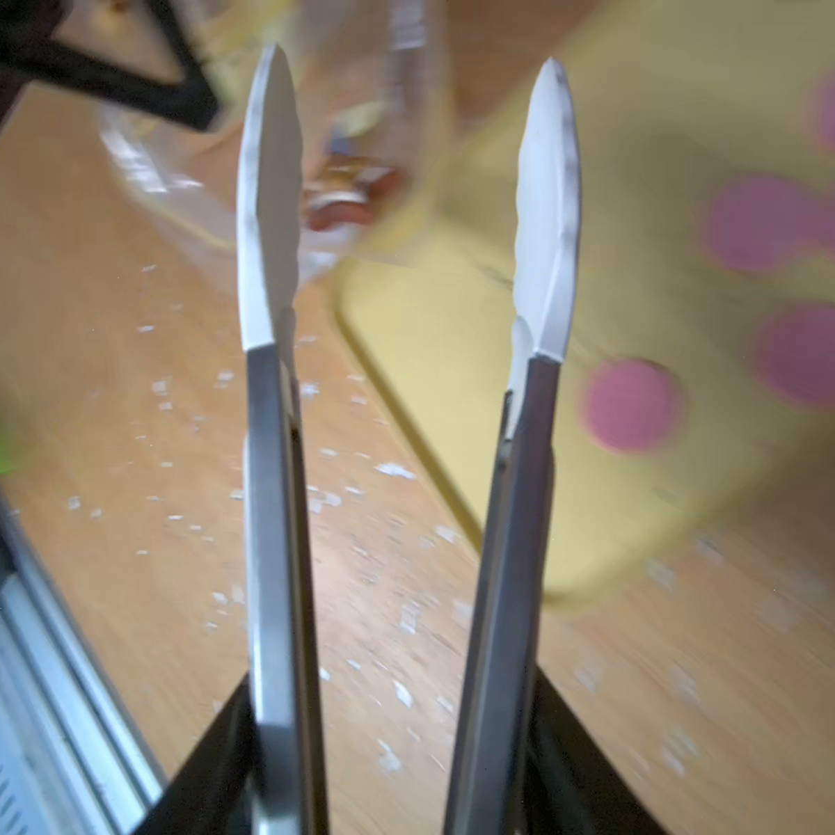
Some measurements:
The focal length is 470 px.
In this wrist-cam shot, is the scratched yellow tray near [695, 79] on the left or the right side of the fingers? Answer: Right for the scratched yellow tray near [695, 79].
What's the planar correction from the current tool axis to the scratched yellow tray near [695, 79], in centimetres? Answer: It's 15.7 cm to the right and 12.4 cm up.
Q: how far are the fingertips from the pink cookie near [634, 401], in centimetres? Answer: The gap is 18.5 cm.
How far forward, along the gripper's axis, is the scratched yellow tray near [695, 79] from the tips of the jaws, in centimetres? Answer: Looks like 22.2 cm.
